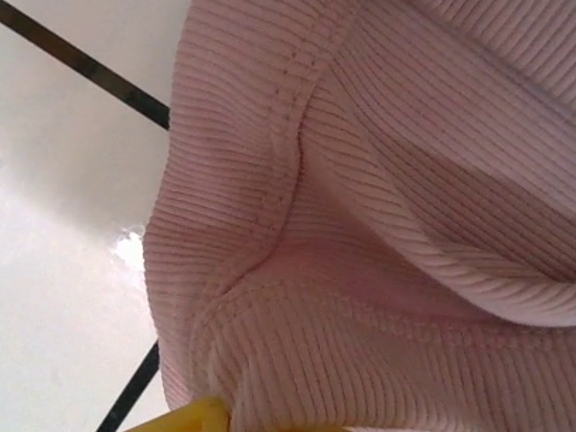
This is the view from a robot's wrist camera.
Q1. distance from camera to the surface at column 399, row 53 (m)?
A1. 0.09 m.

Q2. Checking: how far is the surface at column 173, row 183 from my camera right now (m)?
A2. I'd say 0.10 m.

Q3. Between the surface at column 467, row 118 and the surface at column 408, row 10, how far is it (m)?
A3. About 0.02 m.

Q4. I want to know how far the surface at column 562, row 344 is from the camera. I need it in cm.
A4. About 10 cm from the camera.

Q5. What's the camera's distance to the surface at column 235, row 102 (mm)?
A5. Depth: 95 mm.

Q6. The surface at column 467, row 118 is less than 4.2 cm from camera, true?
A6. no

